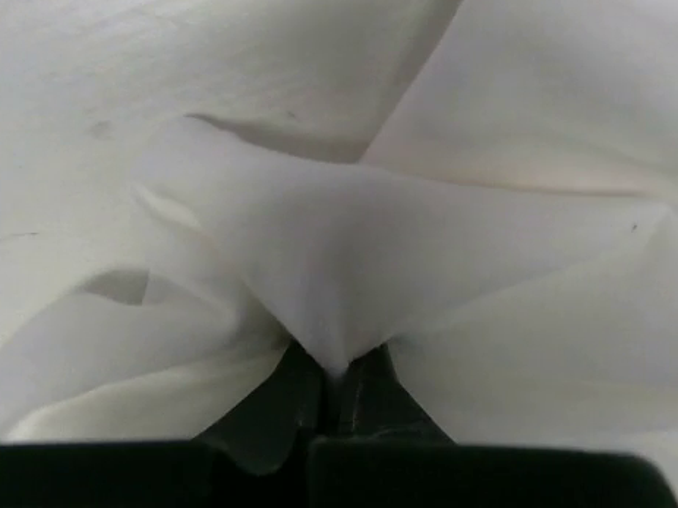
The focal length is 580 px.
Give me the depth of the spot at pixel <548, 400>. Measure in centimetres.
15.7
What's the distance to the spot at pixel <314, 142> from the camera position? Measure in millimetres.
126
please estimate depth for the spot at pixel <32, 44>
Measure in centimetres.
11.5
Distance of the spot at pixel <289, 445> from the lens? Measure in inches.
3.0
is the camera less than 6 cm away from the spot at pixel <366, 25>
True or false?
false
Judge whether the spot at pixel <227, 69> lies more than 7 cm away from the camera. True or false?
true
